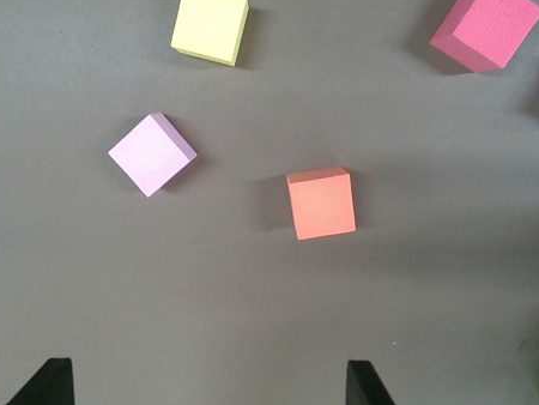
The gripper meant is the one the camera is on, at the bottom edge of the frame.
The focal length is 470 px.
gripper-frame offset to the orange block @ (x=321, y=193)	right: 9.3 centimetres / up: 5.3 centimetres / forward: 31.1 centimetres
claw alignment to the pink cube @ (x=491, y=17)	right: 24.4 centimetres / up: 21.8 centimetres
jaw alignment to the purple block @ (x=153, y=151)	left: 7.6 centimetres / up: 9.5 centimetres
